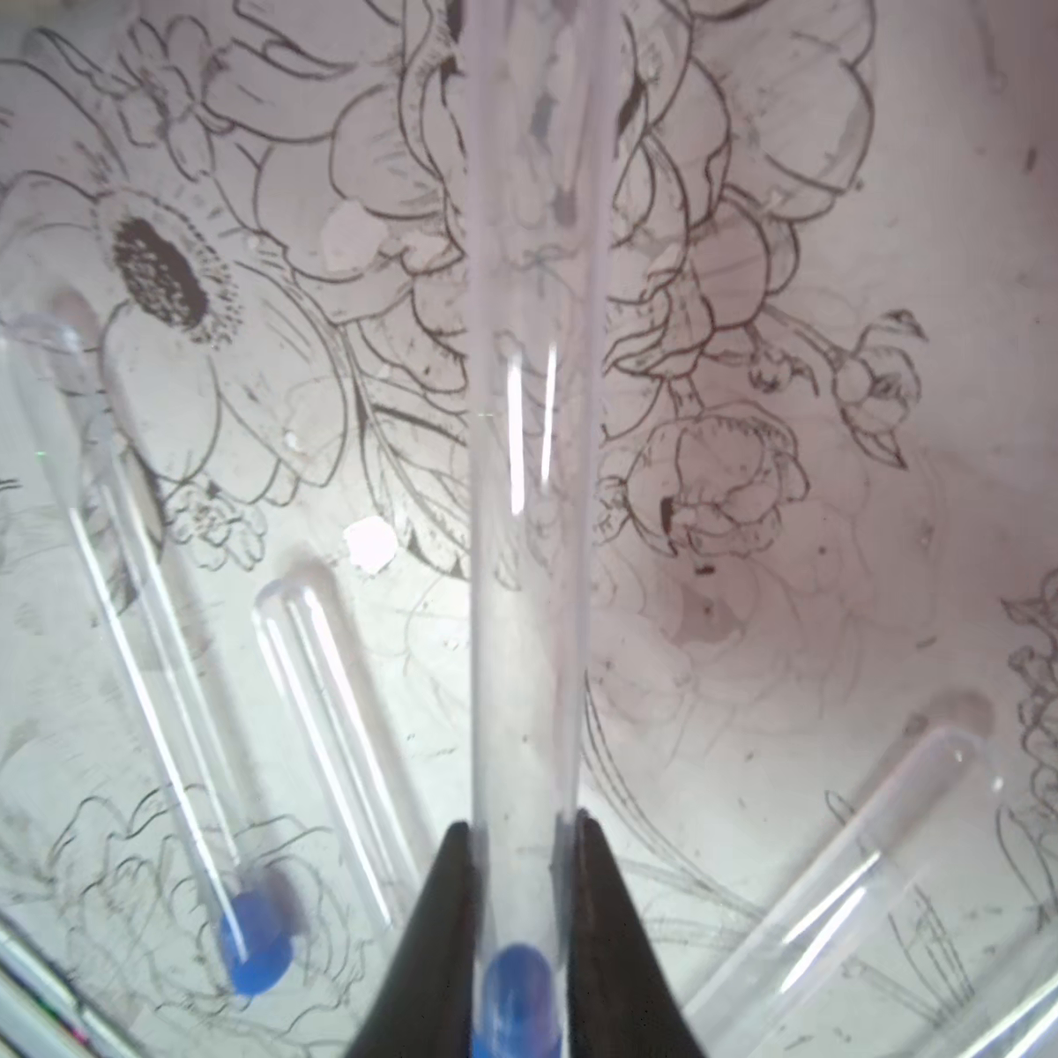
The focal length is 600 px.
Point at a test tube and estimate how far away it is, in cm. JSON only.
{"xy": [91, 468], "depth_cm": 13.5}
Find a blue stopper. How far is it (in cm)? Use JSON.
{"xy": [256, 972], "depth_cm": 15.3}
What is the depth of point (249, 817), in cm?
15.6
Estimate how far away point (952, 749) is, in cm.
11.8
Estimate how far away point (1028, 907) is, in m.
0.124
